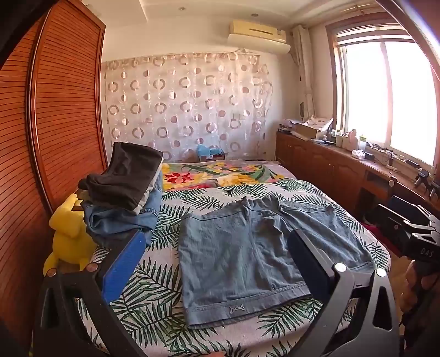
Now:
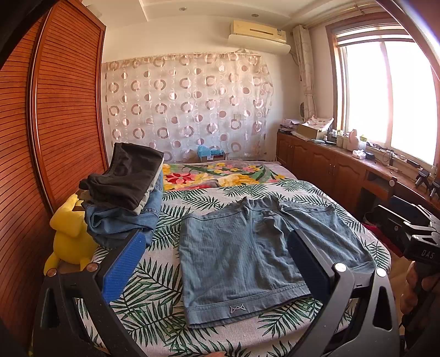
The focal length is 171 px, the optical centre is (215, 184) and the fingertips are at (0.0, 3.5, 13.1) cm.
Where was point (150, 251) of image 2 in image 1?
[149, 252]
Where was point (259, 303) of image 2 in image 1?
[259, 304]
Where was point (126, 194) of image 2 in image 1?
[125, 194]
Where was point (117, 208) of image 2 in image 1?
[116, 208]
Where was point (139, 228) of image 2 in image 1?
[139, 228]
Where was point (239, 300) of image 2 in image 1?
[238, 300]
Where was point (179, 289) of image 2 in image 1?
[178, 289]
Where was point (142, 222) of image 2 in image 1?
[141, 222]
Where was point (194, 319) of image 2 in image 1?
[193, 319]
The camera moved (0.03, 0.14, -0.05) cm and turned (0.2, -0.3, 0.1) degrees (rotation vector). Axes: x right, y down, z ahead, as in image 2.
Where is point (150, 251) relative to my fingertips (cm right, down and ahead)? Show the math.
In image 1: (149, 252)
Lens distortion: too large to triangulate
Depth by eye ~ 30.8 cm
Right of the camera ~ -13.3 cm
Down from the camera ~ 13.8 cm
From the fingertips = (right, down, depth) - fingertips = (-13.3, 13.8, 30.8) - (0.0, 3.5, 13.1) = (-13.3, 10.3, 17.7) cm
Is that point where the fingertips would close? no
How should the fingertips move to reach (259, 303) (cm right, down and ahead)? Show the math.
In image 1: (259, 304)
Lens distortion: too large to triangulate
Depth by eye ~ 20.3 cm
Right of the camera ~ 6.6 cm
Down from the camera ~ 17.9 cm
From the fingertips = (right, down, depth) - fingertips = (6.6, 17.9, 20.3) - (0.0, 3.5, 13.1) = (6.6, 14.4, 7.2) cm
Is that point where the fingertips would close? no
